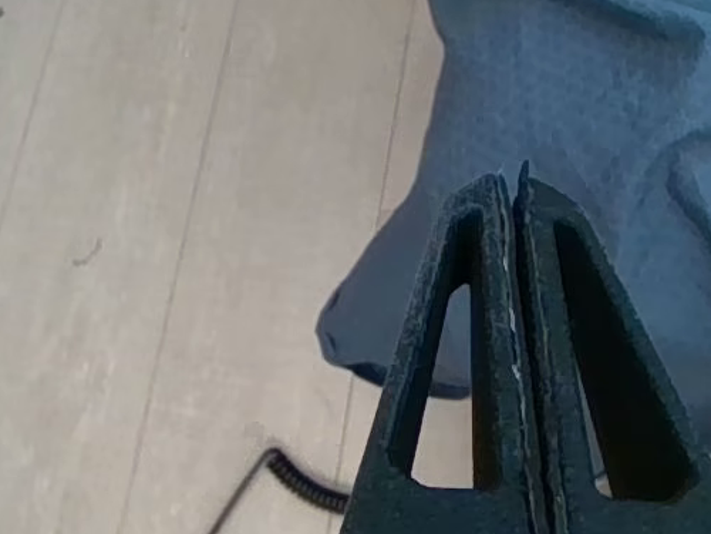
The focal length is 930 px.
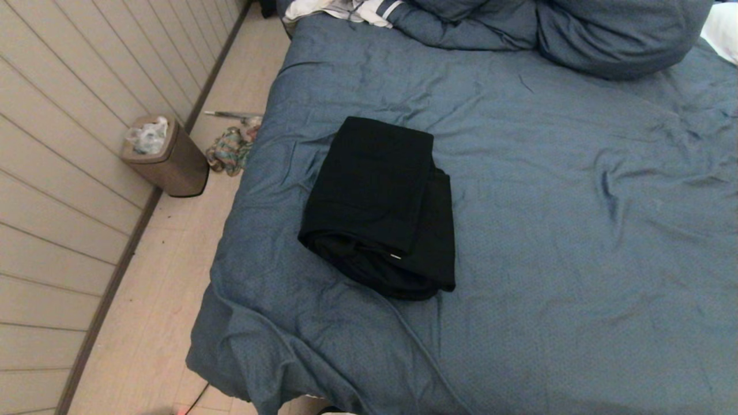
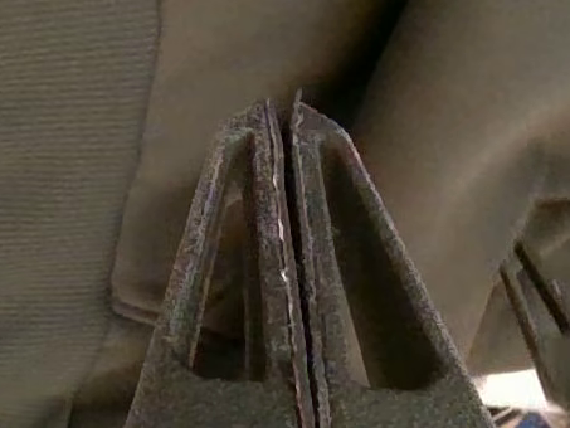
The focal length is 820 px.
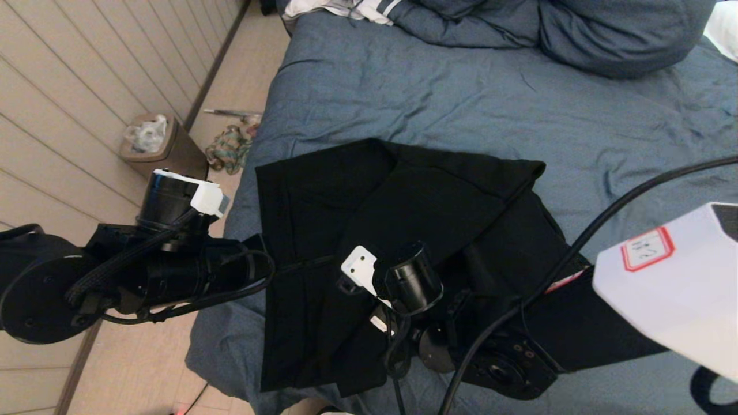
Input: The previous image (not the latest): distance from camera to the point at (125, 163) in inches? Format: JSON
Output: {"estimate_in": 8.9}
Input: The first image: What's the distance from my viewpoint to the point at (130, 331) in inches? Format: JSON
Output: {"estimate_in": 41.8}
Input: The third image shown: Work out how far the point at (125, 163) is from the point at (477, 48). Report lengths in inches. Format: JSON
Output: {"estimate_in": 4.0}
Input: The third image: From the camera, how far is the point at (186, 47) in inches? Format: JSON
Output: {"estimate_in": 8.5}
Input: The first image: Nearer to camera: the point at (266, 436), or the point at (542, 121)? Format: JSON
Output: {"estimate": "point at (542, 121)"}
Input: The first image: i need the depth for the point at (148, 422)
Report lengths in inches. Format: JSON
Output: {"estimate_in": 40.5}
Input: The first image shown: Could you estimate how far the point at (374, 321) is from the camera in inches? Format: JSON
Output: {"estimate_in": 23.1}
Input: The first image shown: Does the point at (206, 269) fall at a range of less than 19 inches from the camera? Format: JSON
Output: {"estimate": false}
